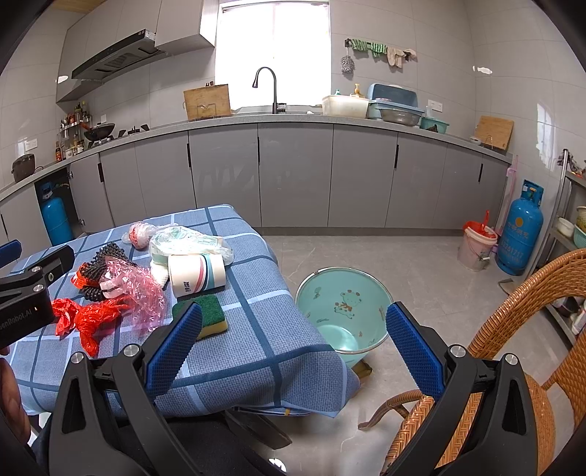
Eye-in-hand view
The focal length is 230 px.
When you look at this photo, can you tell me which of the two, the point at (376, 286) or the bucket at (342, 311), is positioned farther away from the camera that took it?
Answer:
the bucket at (342, 311)
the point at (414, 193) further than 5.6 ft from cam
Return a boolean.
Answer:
false
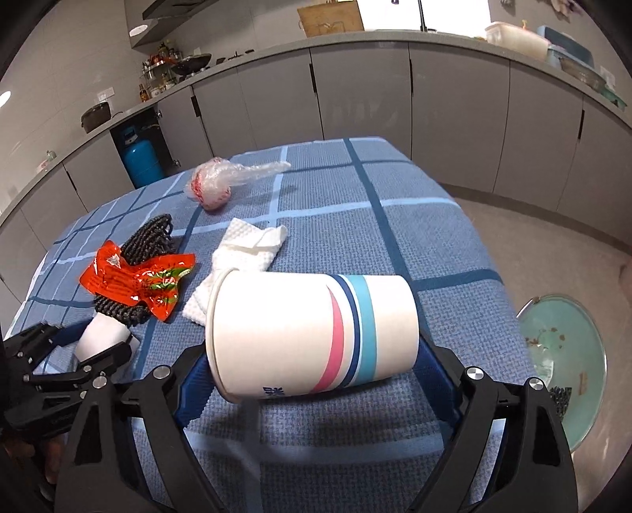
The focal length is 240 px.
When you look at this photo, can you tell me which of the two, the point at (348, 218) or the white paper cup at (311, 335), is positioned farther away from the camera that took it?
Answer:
the point at (348, 218)
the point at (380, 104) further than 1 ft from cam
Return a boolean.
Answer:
true
